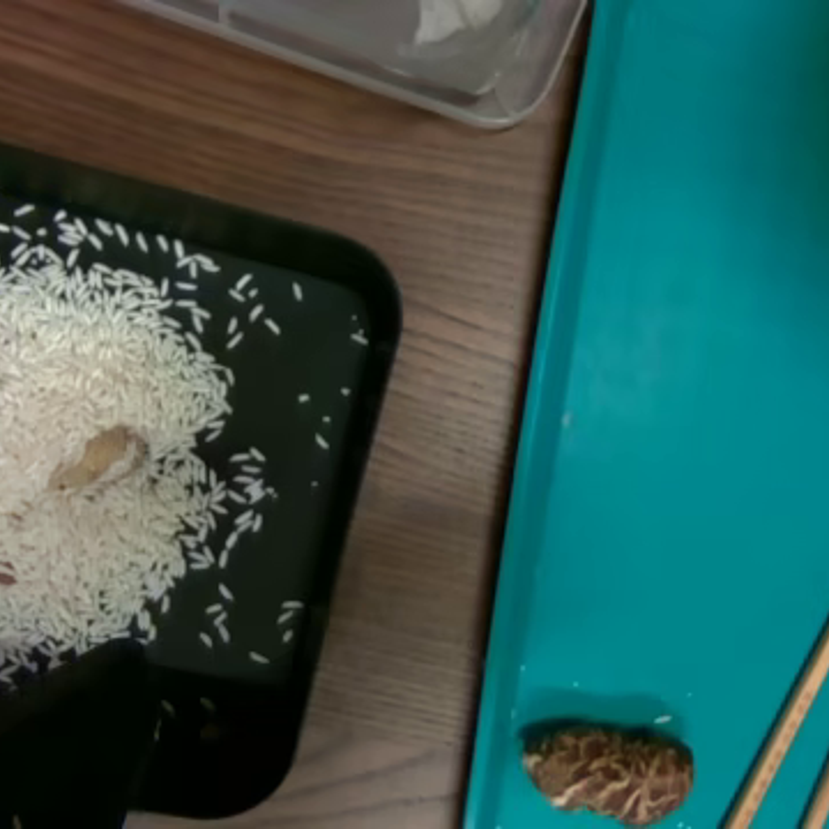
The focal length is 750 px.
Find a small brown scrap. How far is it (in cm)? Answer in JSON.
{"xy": [609, 770], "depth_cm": 26.2}
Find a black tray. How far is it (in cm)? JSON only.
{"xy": [233, 698], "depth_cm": 26.5}
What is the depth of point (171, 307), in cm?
25.7
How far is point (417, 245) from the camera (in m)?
0.274
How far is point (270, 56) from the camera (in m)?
0.264
